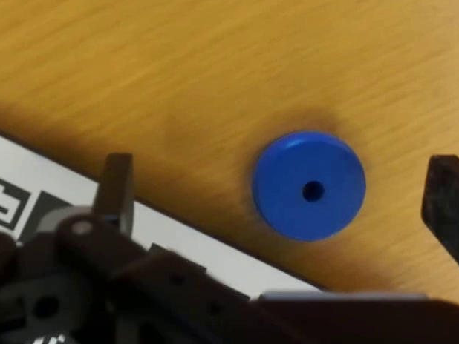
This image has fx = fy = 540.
Is the width of the blue token above 1.7 cm? Return a boolean.
true
What's the camera depth reading for the blue token? Tell me briefly.
Depth: 18.6 cm.
